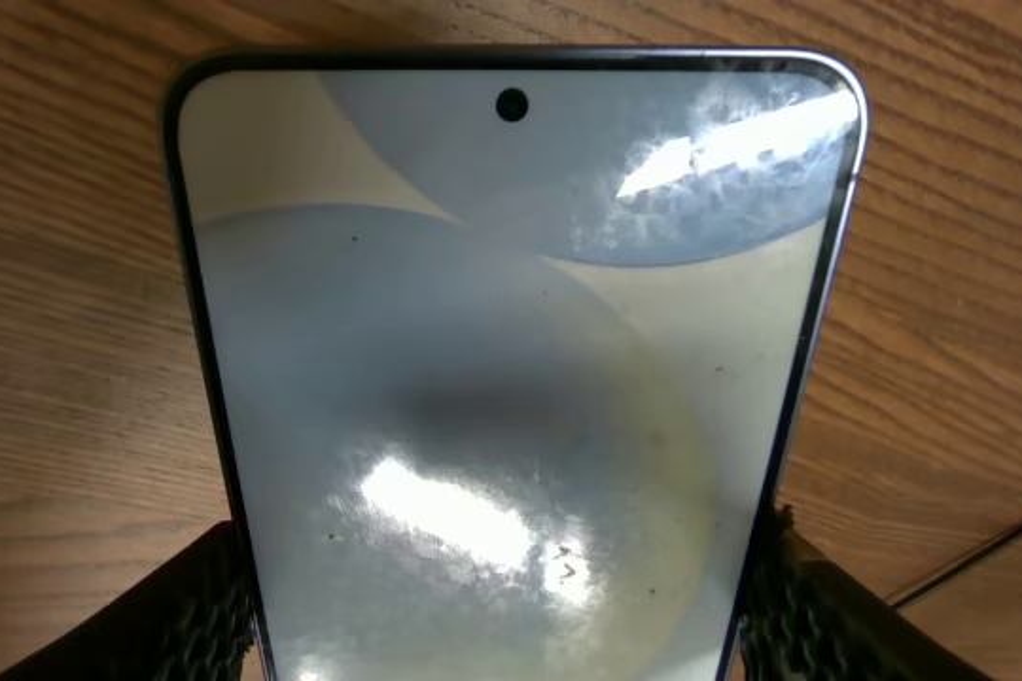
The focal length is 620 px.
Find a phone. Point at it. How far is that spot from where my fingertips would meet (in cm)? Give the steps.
Where the fingertips would meet: at (468, 558), depth ~ 9.5 cm
Phone: at (513, 235), depth ~ 6.8 cm
Forward = object depth - fingertip depth = 6.8 - 9.5 = -2.7 cm
Right of the fingertips ~ 0.5 cm
Down from the fingertips ~ -4.5 cm
Straight-line distance = sqrt(forward**2 + right**2 + down**2) = sqrt((-2.7)**2 + 0.5**2 + (-4.5)**2) = 5.3 cm
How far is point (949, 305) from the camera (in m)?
0.25
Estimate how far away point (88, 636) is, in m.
0.06
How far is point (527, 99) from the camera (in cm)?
6.3
